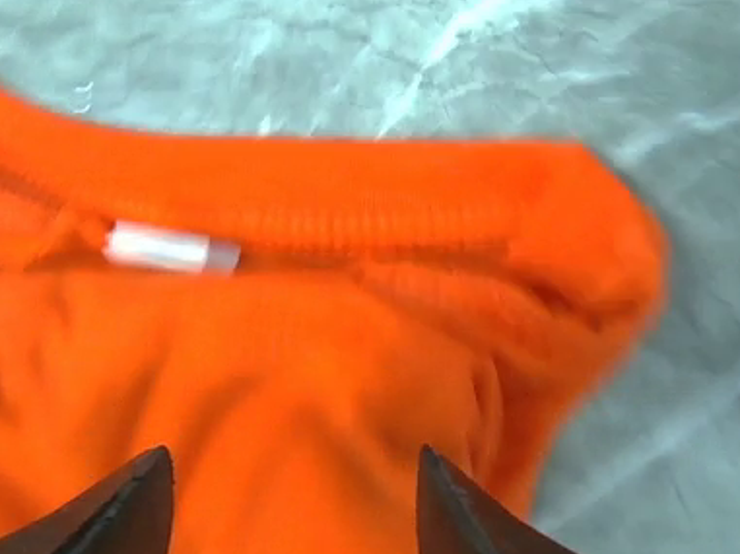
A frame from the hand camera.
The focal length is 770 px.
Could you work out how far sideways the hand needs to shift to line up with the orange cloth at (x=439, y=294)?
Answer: The sideways correction needed to align the end effector with the orange cloth is 3.3 centimetres to the right.
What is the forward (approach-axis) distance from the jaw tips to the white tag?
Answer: Projected onto the approach axis, the distance from the fingertips to the white tag comes to 6.8 centimetres.
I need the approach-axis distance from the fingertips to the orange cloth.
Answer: The approach-axis offset between the TCP and the orange cloth is 4.8 centimetres.
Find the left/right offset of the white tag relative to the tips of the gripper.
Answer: The left/right gap between the gripper fingers and the white tag measures 4.2 centimetres to the left.
